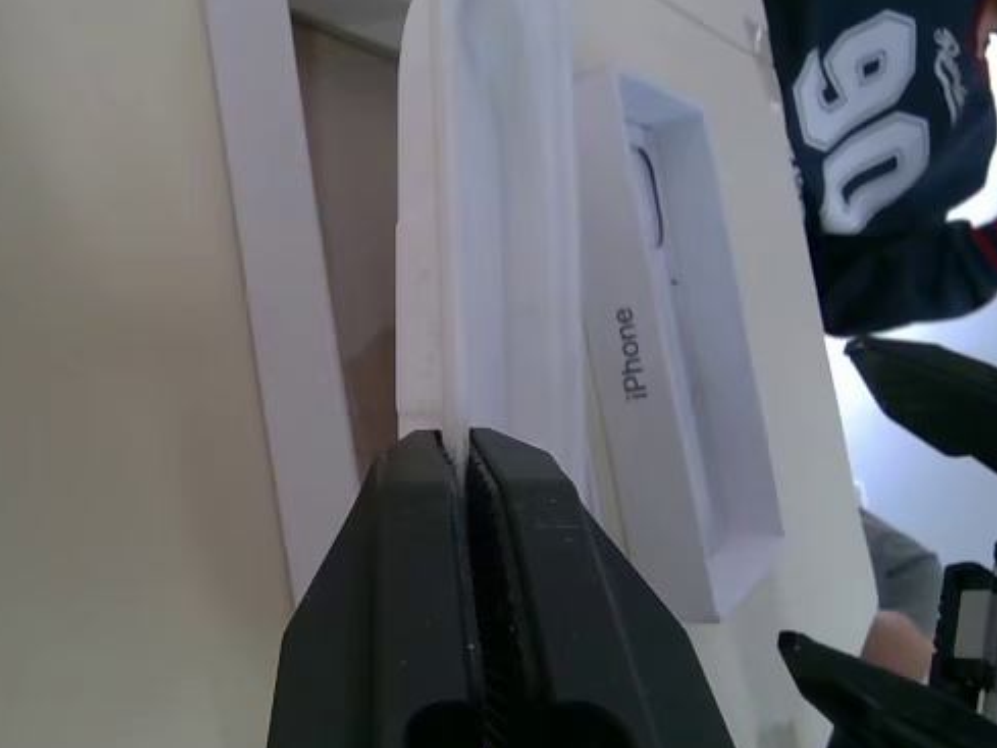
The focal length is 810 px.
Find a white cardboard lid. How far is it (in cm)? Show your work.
Location: (624, 359)
Opposite edges: (621, 74), (713, 623)
Apparent span = √((713 − 621)² + (623 − 74)²) = 557 px
Physical span ≈ 19.3 cm
Depth = focal length × physical span ÷ apparent span = 810 × 19.3 ÷ 557 = 28.1 cm
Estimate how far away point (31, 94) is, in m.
0.137
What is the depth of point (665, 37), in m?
0.397
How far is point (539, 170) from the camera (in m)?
0.153
